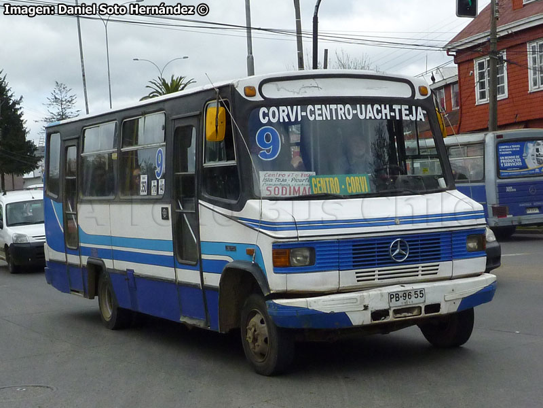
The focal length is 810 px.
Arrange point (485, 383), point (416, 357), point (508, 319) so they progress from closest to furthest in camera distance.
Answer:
point (485, 383), point (416, 357), point (508, 319)

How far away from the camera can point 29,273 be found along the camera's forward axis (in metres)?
19.9

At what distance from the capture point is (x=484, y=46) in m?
35.2

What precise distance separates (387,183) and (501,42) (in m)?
29.1

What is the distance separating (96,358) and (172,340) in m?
1.17

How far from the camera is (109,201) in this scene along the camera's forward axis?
9992 millimetres

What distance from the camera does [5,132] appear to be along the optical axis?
248ft

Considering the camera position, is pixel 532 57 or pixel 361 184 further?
pixel 532 57

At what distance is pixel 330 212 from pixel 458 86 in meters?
34.7

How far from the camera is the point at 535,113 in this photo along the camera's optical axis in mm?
32656

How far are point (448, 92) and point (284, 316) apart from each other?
41122 millimetres

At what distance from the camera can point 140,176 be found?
363 inches

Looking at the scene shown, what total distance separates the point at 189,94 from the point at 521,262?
980 centimetres

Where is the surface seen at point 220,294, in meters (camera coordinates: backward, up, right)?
(-7.42, -0.82, -0.47)

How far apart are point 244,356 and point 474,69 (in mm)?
30791

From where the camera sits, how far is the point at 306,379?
22.6 ft

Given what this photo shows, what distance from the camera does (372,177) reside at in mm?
7305

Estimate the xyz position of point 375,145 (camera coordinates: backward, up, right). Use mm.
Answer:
(-7465, 539, 951)

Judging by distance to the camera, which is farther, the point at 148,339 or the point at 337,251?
the point at 148,339

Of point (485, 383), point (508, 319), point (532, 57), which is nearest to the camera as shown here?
point (485, 383)

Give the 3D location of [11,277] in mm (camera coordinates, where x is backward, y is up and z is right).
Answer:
(-19078, -1713, -6112)

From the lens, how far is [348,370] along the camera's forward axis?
282 inches
